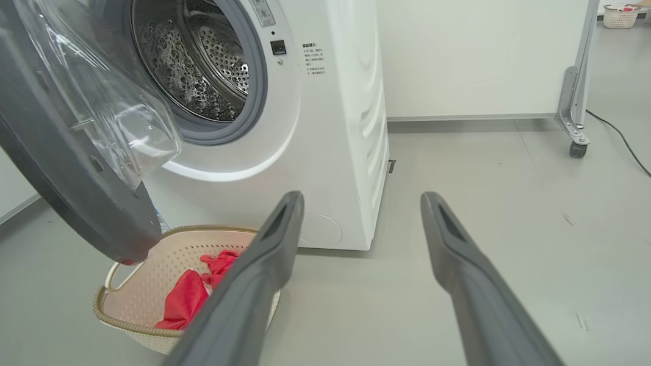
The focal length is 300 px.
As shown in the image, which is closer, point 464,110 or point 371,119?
point 371,119

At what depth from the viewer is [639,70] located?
4.206ft

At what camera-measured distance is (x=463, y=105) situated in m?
1.036

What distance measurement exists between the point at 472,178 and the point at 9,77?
3.007 ft

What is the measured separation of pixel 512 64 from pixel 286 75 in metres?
0.822

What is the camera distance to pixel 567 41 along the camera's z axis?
0.827m

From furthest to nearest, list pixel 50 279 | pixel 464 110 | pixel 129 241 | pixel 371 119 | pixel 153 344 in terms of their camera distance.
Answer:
1. pixel 464 110
2. pixel 50 279
3. pixel 371 119
4. pixel 153 344
5. pixel 129 241

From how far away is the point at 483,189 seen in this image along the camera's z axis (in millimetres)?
801

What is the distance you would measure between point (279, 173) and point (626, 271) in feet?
2.295

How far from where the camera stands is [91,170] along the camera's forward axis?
0.891ft

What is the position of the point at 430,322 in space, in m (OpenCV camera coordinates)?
(0.186, 0.250, 0.530)

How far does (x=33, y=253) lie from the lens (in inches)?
37.50

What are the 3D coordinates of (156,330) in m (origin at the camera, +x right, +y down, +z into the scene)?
(-0.251, 0.220, 0.465)

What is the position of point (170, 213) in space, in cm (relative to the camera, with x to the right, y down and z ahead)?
(-38.3, 7.4, 77.0)

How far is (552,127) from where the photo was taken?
3.280 ft

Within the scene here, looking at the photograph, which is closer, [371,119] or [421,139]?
[371,119]

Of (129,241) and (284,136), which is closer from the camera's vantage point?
(129,241)

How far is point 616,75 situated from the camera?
4.173ft

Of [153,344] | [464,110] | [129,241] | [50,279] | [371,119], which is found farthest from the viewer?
[464,110]

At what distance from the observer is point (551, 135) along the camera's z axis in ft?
3.153

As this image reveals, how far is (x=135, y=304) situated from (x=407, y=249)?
56.0 cm

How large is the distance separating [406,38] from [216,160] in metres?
0.727

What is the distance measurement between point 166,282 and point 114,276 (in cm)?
11.2
